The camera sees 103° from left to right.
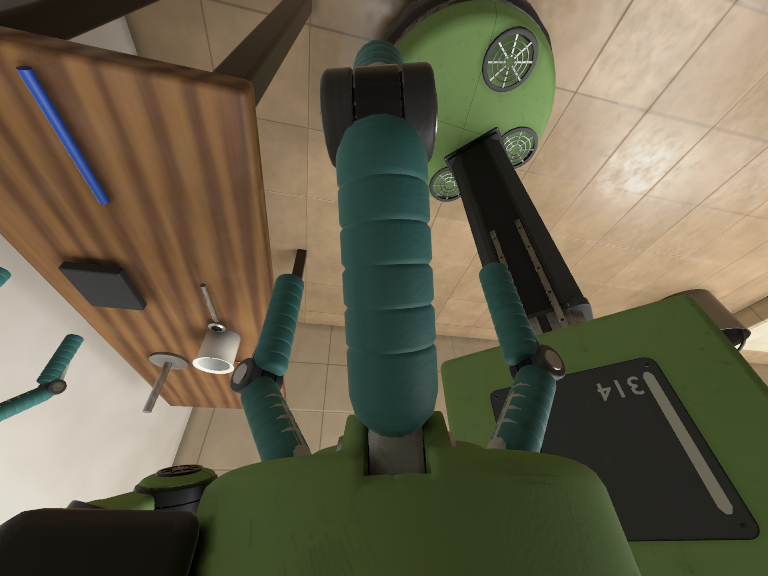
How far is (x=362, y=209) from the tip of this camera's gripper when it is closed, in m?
0.09

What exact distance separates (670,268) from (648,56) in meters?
1.32

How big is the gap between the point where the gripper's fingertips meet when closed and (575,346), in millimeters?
296

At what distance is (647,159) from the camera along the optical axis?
125.9 cm

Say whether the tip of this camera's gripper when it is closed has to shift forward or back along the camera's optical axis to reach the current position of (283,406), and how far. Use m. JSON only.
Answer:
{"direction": "back", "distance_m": 0.022}

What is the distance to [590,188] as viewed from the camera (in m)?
1.36

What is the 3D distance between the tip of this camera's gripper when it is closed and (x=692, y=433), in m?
0.31

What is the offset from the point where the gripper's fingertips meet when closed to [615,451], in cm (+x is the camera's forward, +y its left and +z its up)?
(13.6, -19.9, -16.7)

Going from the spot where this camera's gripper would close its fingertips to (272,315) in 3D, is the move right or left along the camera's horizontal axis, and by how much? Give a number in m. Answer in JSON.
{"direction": "left", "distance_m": 0.050}

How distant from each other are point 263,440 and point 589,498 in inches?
3.40

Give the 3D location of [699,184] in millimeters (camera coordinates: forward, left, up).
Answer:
(1357, -1396, 458)

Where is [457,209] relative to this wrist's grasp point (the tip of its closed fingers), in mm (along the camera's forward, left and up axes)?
(1301, -341, 342)

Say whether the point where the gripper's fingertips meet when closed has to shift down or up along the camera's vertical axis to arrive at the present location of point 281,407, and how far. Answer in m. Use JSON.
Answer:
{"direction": "down", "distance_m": 0.066}

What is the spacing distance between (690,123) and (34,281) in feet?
6.86

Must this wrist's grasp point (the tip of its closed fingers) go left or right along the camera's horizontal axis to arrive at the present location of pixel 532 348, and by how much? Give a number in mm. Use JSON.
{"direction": "right", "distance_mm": 55}

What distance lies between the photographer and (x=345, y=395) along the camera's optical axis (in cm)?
189.9

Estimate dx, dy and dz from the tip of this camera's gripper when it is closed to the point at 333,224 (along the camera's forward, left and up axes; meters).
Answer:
(1.353, 0.246, 0.282)

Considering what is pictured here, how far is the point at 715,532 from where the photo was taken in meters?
0.22

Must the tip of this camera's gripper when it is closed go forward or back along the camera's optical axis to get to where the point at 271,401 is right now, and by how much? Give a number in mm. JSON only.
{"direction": "back", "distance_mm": 23}

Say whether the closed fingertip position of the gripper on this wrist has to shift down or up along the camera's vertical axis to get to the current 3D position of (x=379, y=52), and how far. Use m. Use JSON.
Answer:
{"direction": "up", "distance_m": 0.029}
